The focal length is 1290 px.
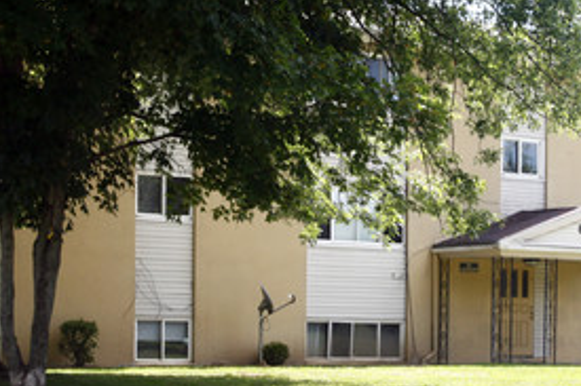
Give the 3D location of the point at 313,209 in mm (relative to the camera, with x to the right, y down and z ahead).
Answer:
(371, 266, 20433)

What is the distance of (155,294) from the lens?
26.9 m

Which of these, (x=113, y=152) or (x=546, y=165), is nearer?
(x=113, y=152)

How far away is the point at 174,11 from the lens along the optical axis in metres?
12.7

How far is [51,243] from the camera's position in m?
15.4

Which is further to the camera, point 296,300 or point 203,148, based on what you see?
point 296,300

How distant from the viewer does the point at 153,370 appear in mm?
23864

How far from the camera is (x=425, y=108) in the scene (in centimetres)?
1544

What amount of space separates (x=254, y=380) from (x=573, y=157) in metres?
14.6

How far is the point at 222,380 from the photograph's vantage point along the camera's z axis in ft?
67.1

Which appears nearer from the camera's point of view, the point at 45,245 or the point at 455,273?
the point at 45,245

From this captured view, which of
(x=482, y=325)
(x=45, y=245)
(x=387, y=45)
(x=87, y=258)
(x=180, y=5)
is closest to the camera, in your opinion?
(x=180, y=5)

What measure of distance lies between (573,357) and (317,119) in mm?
19180

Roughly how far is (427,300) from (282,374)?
8011 mm

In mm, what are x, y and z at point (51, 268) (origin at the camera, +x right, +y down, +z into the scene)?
(-2827, 898, 15491)

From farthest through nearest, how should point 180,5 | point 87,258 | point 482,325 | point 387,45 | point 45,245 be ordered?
point 482,325 > point 87,258 > point 387,45 > point 45,245 > point 180,5

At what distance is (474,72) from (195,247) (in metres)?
9.76

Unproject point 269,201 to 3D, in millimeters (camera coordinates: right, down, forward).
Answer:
(-286, 114, 17734)

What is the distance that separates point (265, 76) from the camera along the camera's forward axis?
42.8 feet

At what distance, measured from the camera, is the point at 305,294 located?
94.4 feet

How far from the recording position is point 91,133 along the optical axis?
1552 centimetres

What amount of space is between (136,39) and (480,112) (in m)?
8.67

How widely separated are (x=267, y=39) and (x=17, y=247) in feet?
43.6
